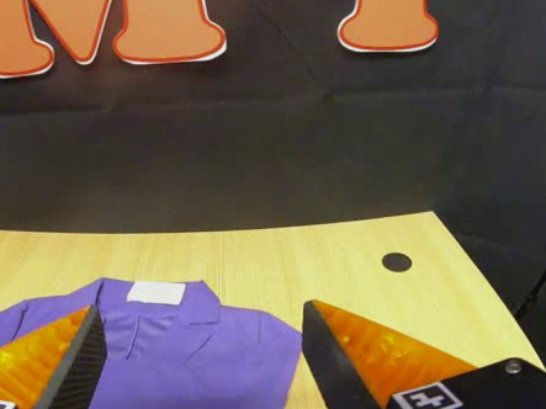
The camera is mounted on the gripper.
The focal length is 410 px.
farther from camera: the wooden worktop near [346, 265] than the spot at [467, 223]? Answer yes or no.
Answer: no
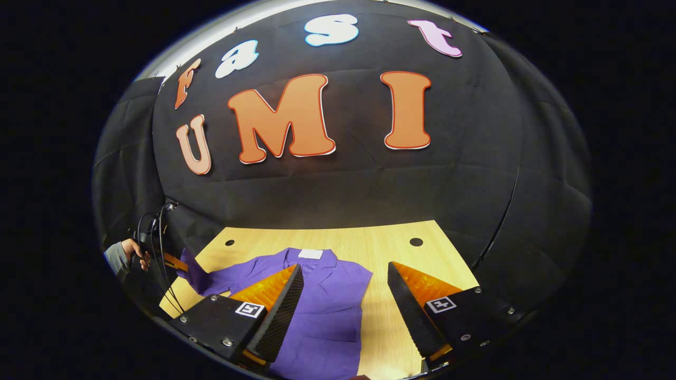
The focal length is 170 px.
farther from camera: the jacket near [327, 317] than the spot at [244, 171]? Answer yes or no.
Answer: no
